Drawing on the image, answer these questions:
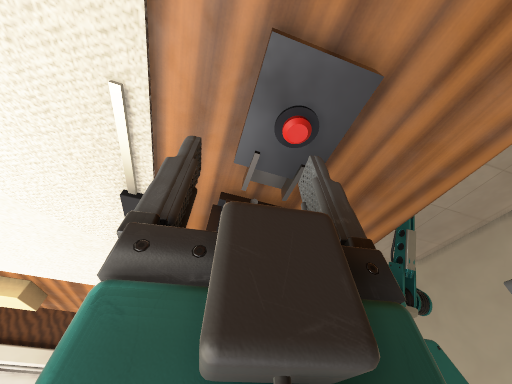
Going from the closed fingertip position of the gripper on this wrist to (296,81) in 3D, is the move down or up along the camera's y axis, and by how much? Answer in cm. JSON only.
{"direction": "up", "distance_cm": 7.3}

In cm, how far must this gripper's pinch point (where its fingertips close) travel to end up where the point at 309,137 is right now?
8.6

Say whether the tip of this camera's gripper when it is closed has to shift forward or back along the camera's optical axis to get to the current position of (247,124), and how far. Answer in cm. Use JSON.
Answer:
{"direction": "forward", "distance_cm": 5.4}

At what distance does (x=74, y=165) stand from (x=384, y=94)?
38.6cm

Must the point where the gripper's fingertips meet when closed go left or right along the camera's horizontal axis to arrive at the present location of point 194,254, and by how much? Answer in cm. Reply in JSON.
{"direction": "left", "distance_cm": 1.8}

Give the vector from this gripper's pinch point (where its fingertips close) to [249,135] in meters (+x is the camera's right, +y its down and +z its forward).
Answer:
(-0.005, -0.037, 0.063)

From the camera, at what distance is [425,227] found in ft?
5.167

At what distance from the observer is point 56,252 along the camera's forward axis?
1.533ft

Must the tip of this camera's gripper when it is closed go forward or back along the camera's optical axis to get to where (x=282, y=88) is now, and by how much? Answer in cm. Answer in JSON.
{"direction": "forward", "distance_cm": 2.8}

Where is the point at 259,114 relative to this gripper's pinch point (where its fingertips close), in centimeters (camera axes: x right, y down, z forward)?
(0.5, -5.3, 4.6)

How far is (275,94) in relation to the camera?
0.189m

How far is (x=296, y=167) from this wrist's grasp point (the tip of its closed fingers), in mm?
102

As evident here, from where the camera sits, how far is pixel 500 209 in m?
1.399

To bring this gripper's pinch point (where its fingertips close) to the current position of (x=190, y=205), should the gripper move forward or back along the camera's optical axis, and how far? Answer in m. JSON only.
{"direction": "back", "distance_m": 0.031}

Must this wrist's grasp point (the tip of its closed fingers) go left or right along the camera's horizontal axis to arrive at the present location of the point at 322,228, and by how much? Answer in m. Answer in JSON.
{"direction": "right", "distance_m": 0.019}

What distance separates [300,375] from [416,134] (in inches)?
10.87

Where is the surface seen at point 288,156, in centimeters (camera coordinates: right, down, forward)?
(3.7, -4.0, 23.5)

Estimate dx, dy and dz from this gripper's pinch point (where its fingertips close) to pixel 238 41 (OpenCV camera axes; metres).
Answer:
(-0.014, -0.108, 0.024)

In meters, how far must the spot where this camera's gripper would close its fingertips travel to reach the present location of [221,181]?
0.149

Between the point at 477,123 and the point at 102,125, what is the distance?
410 millimetres
